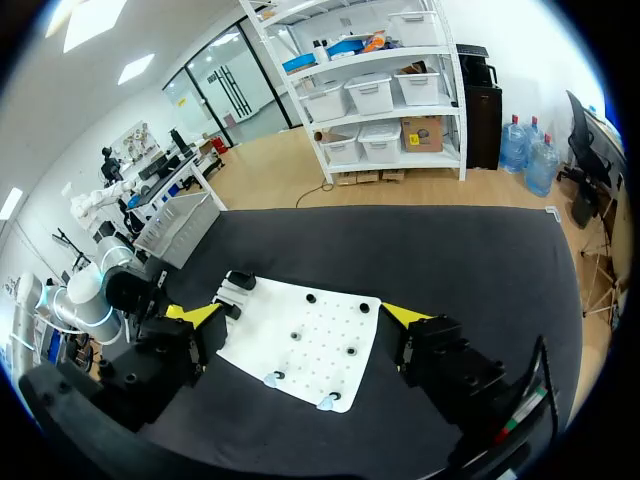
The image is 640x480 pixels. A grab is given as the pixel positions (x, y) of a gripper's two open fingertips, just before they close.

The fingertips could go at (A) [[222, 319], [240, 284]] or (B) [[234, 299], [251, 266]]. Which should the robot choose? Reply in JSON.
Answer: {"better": "B", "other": "finger_hits_object"}

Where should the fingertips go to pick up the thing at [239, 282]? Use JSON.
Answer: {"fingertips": [[241, 298], [250, 269]]}

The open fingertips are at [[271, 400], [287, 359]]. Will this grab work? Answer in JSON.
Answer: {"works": true}

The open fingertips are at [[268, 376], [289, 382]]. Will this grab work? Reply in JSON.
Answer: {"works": true}

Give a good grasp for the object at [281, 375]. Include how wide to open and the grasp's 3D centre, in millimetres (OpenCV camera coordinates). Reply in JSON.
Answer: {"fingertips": [[262, 375], [295, 381]], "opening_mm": 49, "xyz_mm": [-38, 188, 224]}

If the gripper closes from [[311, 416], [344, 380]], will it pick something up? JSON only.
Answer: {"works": true}

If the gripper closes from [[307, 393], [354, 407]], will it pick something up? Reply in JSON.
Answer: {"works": false, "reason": "slips"}

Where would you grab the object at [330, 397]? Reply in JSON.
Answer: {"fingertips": [[313, 414], [346, 386]]}

